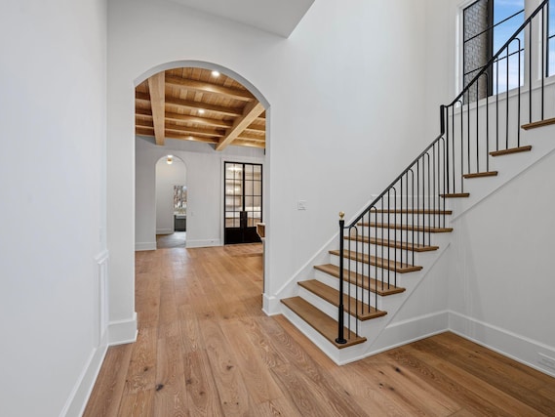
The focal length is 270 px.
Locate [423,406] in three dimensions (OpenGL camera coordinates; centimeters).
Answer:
(91, -123, -168)

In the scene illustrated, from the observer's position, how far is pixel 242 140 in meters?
8.02

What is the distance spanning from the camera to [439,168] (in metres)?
3.52

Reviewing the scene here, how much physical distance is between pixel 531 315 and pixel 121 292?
3.49m

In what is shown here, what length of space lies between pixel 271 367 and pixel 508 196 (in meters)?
2.51

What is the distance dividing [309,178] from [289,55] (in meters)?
1.46

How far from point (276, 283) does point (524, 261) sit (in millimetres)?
2307

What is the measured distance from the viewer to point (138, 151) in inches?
302

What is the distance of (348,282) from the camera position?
2.55m

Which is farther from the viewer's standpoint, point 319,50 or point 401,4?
point 401,4

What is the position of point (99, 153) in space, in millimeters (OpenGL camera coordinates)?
(-1410, 432, -2212)

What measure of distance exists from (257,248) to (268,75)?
5360 millimetres

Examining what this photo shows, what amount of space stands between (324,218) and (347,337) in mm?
1506

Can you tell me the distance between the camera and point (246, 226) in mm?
8632

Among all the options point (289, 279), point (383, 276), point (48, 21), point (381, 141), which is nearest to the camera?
point (48, 21)

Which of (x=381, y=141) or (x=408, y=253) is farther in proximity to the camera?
(x=381, y=141)

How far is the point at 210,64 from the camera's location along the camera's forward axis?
113 inches

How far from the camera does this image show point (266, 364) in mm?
2138

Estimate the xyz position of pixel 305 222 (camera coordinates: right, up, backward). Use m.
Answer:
(0.35, -0.17, -3.31)

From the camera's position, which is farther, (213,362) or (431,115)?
(431,115)

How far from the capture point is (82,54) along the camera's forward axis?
1773 millimetres

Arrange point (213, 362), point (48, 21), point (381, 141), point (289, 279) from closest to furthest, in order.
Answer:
point (48, 21), point (213, 362), point (289, 279), point (381, 141)

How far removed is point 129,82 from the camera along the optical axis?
2515 mm
